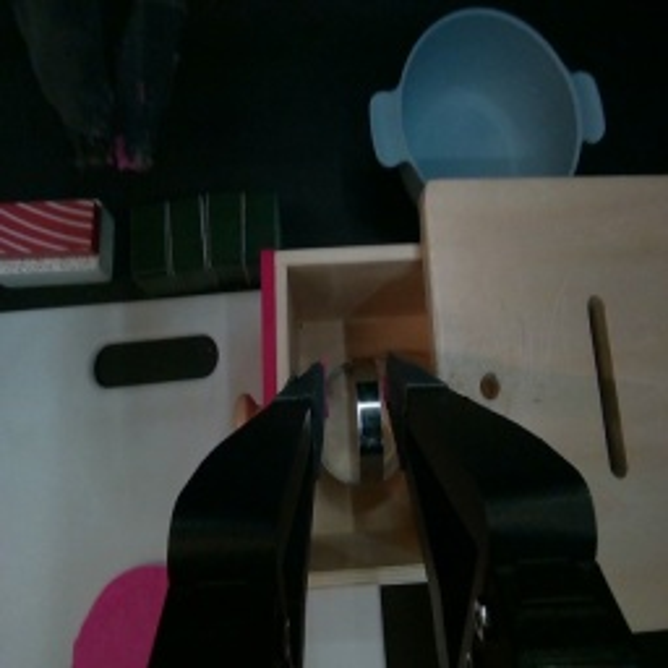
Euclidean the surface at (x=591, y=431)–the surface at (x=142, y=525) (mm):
258
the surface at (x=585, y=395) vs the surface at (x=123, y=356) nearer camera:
surface at (x=585, y=395)
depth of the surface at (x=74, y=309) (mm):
282
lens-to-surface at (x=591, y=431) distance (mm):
175
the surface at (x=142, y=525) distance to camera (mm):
262
